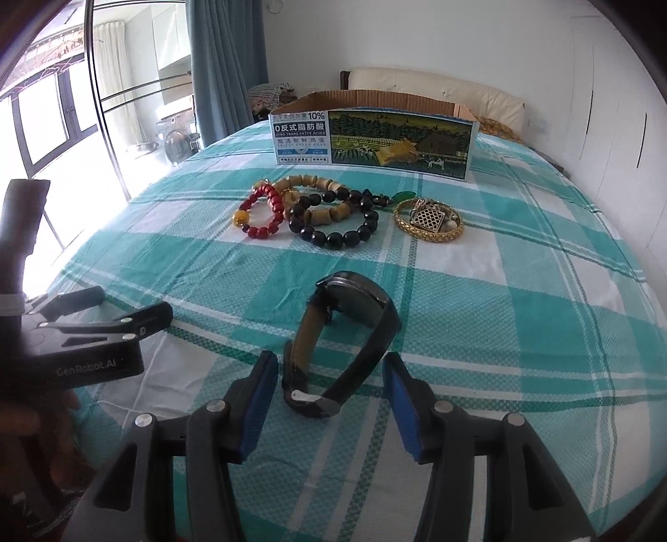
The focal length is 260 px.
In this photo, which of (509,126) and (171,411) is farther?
(509,126)

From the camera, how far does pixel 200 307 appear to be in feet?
0.54

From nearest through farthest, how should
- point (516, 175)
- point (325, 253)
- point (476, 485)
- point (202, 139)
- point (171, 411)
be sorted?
point (476, 485) < point (171, 411) < point (325, 253) < point (516, 175) < point (202, 139)

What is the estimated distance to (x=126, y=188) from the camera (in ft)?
3.77

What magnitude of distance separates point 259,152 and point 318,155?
0.15m

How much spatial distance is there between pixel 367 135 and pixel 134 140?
10.418 ft

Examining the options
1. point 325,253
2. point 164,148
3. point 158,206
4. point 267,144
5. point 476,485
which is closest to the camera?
point 476,485

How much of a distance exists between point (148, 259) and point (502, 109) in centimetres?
264.6

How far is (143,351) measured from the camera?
138mm

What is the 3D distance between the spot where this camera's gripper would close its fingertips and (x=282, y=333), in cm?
3.4

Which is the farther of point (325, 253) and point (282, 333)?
point (325, 253)

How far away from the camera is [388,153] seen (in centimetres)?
29.3

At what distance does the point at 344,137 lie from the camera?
292mm

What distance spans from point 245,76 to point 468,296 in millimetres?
2711

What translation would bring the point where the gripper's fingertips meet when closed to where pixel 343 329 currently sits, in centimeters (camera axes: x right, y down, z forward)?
(0.7, -1.3, 1.7)

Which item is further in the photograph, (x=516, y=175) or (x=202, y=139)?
(x=202, y=139)

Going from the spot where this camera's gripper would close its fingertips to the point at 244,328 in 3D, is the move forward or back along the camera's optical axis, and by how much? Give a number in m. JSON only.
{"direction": "forward", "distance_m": 0.020}

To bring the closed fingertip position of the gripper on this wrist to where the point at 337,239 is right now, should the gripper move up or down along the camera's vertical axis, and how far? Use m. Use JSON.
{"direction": "up", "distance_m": 0.074}

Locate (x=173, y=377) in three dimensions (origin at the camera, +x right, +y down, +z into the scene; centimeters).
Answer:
(-9.3, 5.3, 12.6)

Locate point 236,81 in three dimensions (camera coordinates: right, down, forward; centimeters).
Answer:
(-67.4, -152.3, 133.0)

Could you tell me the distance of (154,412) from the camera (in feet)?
0.36

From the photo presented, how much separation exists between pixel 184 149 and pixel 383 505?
2.63 metres

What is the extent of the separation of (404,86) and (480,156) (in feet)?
6.50

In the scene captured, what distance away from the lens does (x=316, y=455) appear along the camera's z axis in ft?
0.32

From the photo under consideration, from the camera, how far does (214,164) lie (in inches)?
15.32

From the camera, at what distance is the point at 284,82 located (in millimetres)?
1965

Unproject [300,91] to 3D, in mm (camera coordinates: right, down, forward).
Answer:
(-282, -1989, 2016)
